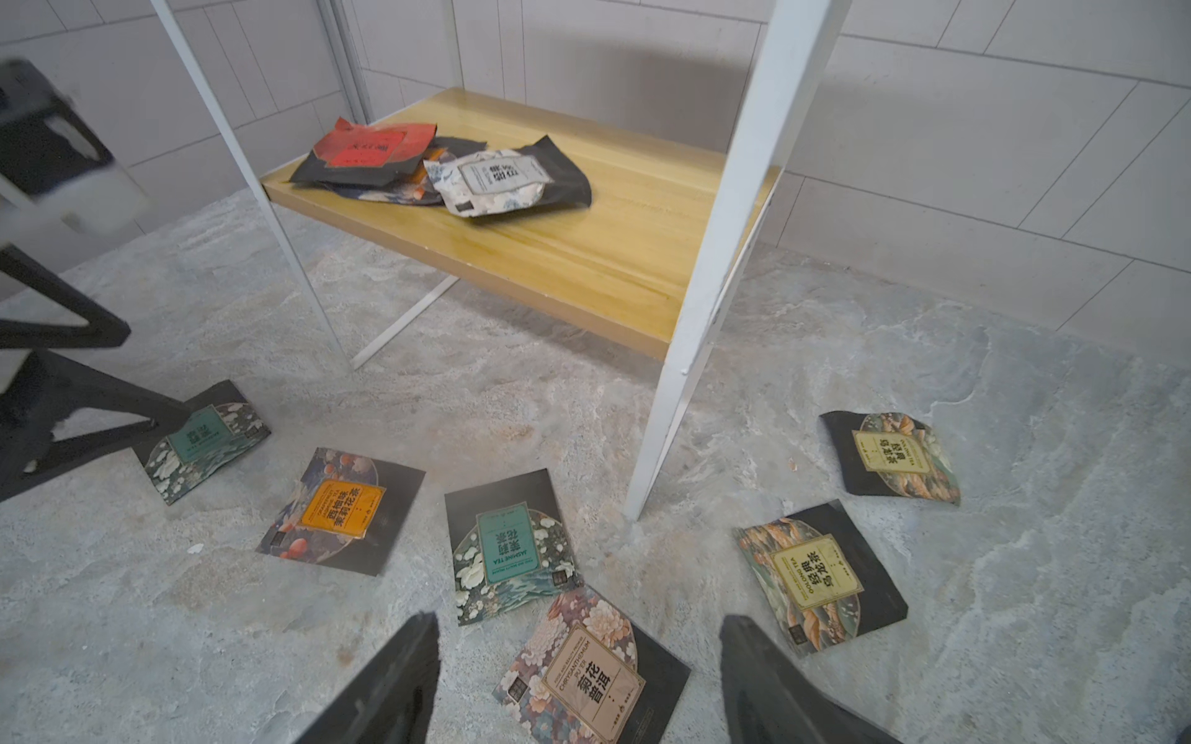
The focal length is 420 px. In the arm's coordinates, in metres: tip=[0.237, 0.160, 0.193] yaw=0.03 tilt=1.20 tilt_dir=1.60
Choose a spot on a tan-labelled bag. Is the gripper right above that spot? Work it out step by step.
Tan-labelled bag: pixel (593, 671)
Going straight down, the gripper lands at: (577, 732)
Offset right in the image ≈ 0.010 m
Offset up in the image ≈ 0.028 m
Image right, in the arm's axes = (cos(yaw), sin(yaw)) = (cos(0.03), sin(0.03)) = (1.000, 0.030)
Image up, in the arm's axes = (-sin(yaw), cos(yaw)) = (-0.030, 1.000)
Move = offset right * image right + offset up * image up = 0.010 * (1.000, 0.030) + 0.028 * (-0.030, 1.000) = (0.009, 0.028) m
Target = tip + move = (0.237, 0.160) + (0.009, 0.028) = (0.246, 0.188) m
Length of the move = sqrt(0.009^2 + 0.028^2) = 0.029 m
Lined up (within 0.02 m)? 0.029 >= 0.02, so no
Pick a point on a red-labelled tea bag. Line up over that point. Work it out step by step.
Red-labelled tea bag: pixel (373, 150)
Going straight down, the gripper lands at: (577, 732)
Offset right in the image ≈ -0.141 m
Offset up in the image ≈ 0.273 m
Image right, in the arm's axes = (cos(yaw), sin(yaw)) = (cos(0.03), sin(0.03)) = (1.000, 0.030)
Image up, in the arm's axes = (-sin(yaw), cos(yaw)) = (-0.030, 1.000)
Move = offset right * image right + offset up * image up = -0.141 * (1.000, 0.030) + 0.273 * (-0.030, 1.000) = (-0.149, 0.269) m
Target = tip + move = (0.237, 0.160) + (-0.149, 0.269) = (0.088, 0.429) m
Length of the move = sqrt((-0.149)^2 + 0.269^2) = 0.308 m
Lined up to begin with (within 0.02 m)? 0.308 >= 0.02, so no
